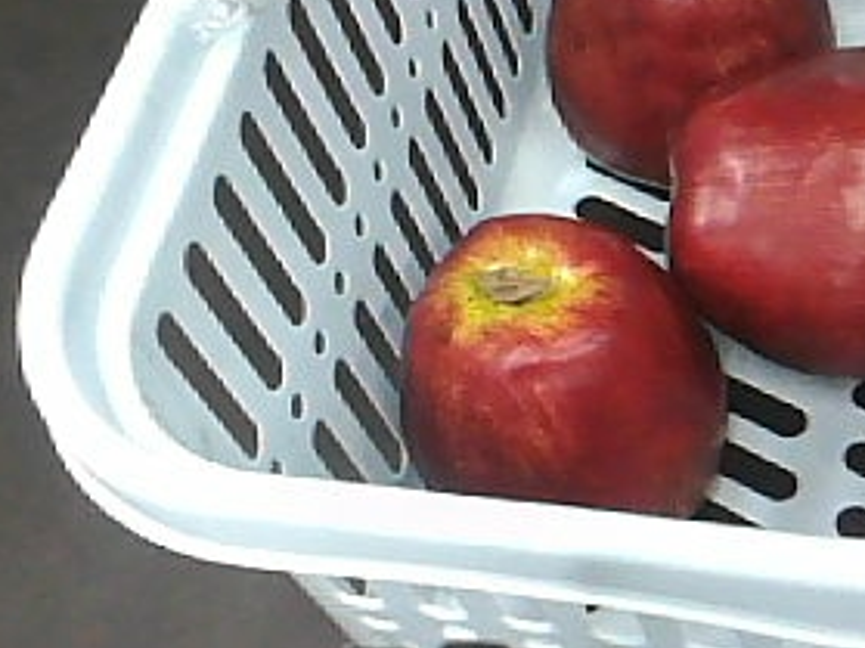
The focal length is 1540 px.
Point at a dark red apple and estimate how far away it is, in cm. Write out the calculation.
Pixel: (857, 190)
Edges: (854, 48), (854, 373)
Size in the image = 373 - 48 = 325 px
Real size ~ 6.9 cm
Distance from the camera = focal length * real size / size in the image = 1540 * 6.9 / 325 = 32.7 cm
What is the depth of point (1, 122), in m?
0.53
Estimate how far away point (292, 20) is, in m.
0.34
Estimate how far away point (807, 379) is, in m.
0.36
